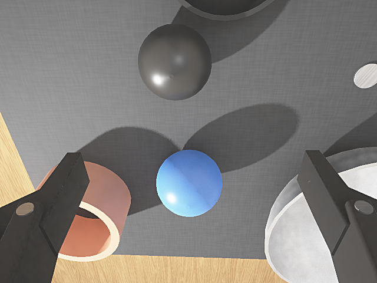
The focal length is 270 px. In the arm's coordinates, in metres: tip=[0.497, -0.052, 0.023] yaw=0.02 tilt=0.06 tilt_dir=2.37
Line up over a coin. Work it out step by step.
Coin: at (366, 75)
Going straight down, the gripper lands at: (196, 86)
Error right in the image ≈ 0.126 m
Error up in the image ≈ -0.008 m, after correcting for the viewing angle (in raw pixels, the point is above the landing spot)
Image right, in the arm's axes = (cos(yaw), sin(yaw)) = (cos(0.02), sin(0.02)) = (1.000, 0.020)
Image up, in the arm's axes = (-sin(yaw), cos(yaw)) = (-0.020, 1.000)
Move = error right × image right + error up × image up = 0.126 × (1.000, 0.020) + (-0.008) × (-0.020, 1.000) = (0.126, -0.005) m
Goal = tip + move = (0.497, -0.052) + (0.126, -0.005) = (0.623, -0.057) m
Distance to move = √(0.126² + (-0.005)²) = 0.126 m
Already lined up (within 0.02 m)? 0.126 ≥ 0.02, so no
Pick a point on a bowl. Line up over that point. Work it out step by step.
Bowl: at (299, 228)
Going straight down, the gripper lands at: (196, 86)
Error right in the image ≈ 0.107 m
Error up in the image ≈ -0.169 m
Image right, in the arm's axes = (cos(yaw), sin(yaw)) = (cos(0.02), sin(0.02)) = (1.000, 0.020)
Image up, in the arm's axes = (-sin(yaw), cos(yaw)) = (-0.020, 1.000)
Move = error right × image right + error up × image up = 0.107 × (1.000, 0.020) + (-0.169) × (-0.020, 1.000) = (0.110, -0.167) m
Goal = tip + move = (0.497, -0.052) + (0.110, -0.167) = (0.607, -0.219) m
Distance to move = √(0.110² + (-0.167)²) = 0.200 m
Already lined up (within 0.02 m)? 0.200 ≥ 0.02, so no
